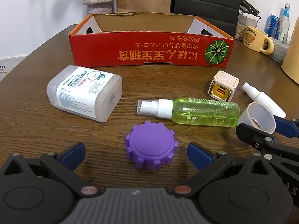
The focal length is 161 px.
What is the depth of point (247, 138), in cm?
13.5
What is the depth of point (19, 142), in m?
0.17
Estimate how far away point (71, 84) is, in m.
0.18
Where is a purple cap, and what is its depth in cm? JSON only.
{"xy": [151, 148], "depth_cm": 14.6}
